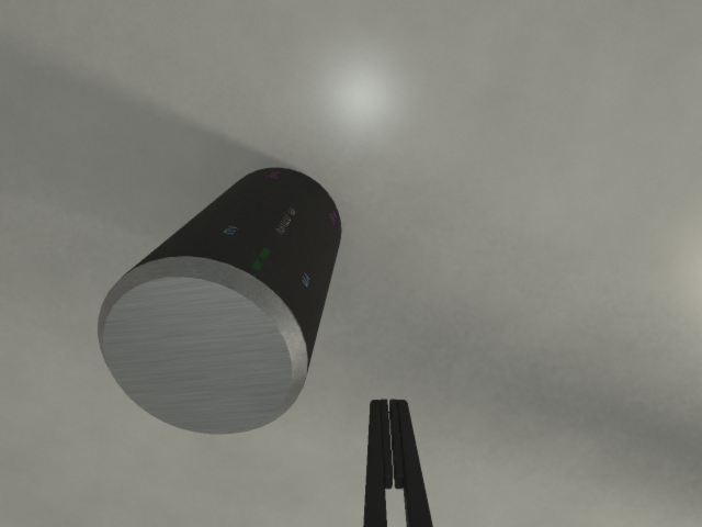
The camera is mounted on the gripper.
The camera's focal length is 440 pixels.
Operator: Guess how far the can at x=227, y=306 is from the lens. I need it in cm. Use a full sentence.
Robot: Relative to the camera, the can at x=227, y=306 sits at a depth of 12.5 centimetres.
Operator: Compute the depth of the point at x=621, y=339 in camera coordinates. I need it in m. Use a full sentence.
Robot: The point at x=621, y=339 is at a depth of 0.259 metres.
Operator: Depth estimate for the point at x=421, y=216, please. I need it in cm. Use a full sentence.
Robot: Along the camera's viewing axis, the point at x=421, y=216 is 23.7 centimetres out.
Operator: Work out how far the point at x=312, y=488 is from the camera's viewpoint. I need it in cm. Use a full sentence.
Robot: The point at x=312, y=488 lies at roughly 33.1 centimetres from the camera.
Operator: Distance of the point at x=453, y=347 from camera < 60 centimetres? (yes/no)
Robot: Yes.
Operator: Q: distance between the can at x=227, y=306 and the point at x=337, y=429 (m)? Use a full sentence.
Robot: Between the can at x=227, y=306 and the point at x=337, y=429, the distance is 0.209 metres.
